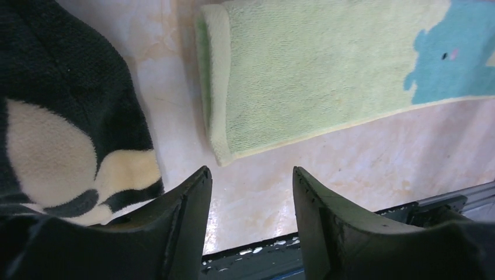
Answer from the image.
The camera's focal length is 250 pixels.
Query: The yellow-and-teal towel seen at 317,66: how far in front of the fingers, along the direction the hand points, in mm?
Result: 115
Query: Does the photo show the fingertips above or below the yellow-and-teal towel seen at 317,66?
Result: below
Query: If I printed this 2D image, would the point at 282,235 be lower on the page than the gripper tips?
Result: yes
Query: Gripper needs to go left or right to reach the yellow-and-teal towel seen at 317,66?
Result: right
